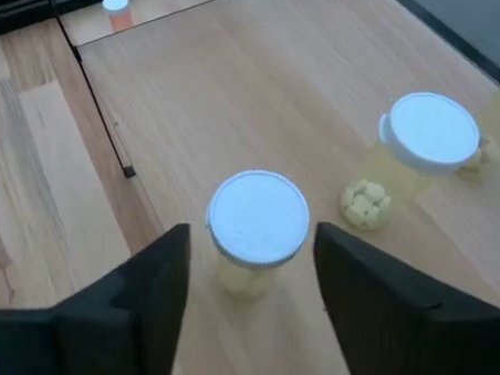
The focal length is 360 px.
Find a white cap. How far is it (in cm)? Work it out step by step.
Location: (258, 209)
Opposite edges: (213, 196), (303, 241)
Size in the image = √((303 − 213)² + (241 − 196)²) = 101 px
True size ≈ 2.6 cm
Distance = focal length × true size ÷ size in the image = 360 × 2.6 ÷ 101 = 9.3 cm
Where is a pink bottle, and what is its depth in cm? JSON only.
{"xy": [116, 2], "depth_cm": 36.3}
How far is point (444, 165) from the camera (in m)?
0.102
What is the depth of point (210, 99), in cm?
19.0
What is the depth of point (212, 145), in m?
0.176
